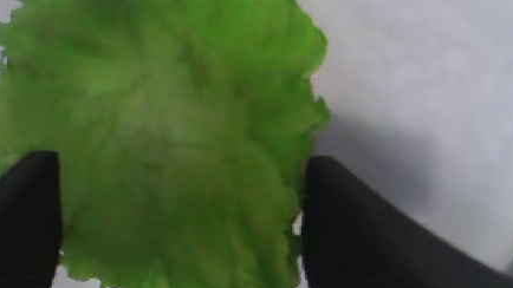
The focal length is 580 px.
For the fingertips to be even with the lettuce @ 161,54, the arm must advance 3.8 cm.
